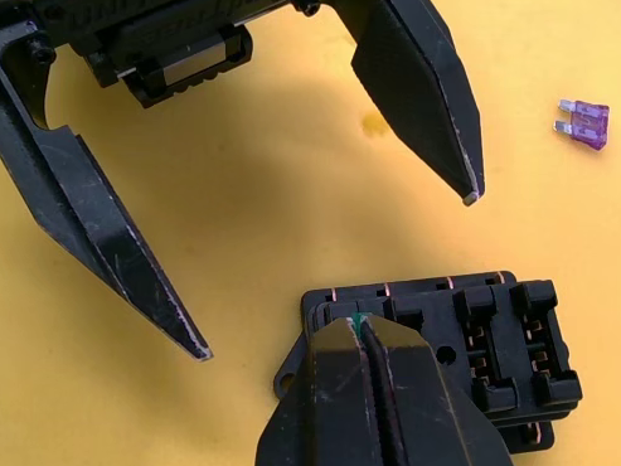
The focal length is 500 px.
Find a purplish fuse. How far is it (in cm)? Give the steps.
Location: (582, 124)
Opposite edges: (556, 120), (607, 128)
Apparent size = sqrt((607 - 556)^2 + (128 - 120)^2) = 52 px
Actual size ≈ 1.8 cm
Depth = focal length * actual size / apparent size = 500 * 1.8 / 52 = 17.3 cm
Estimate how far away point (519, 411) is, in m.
0.12
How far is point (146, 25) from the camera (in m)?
0.11
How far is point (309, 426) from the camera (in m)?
0.06
